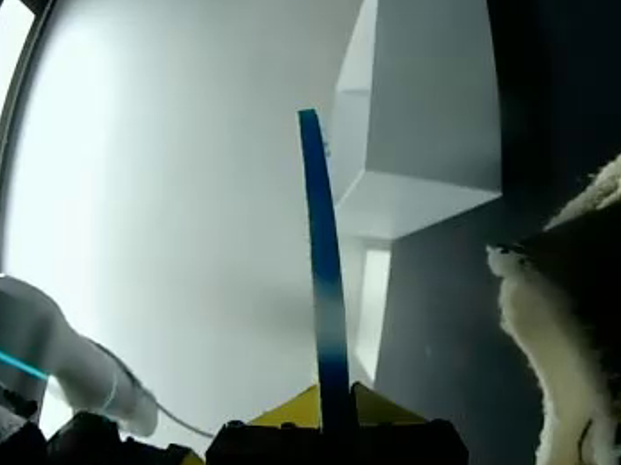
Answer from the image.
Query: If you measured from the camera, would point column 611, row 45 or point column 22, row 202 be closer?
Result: point column 611, row 45
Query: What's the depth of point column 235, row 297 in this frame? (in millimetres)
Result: 1531 mm
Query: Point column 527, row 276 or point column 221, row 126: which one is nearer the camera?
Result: point column 527, row 276
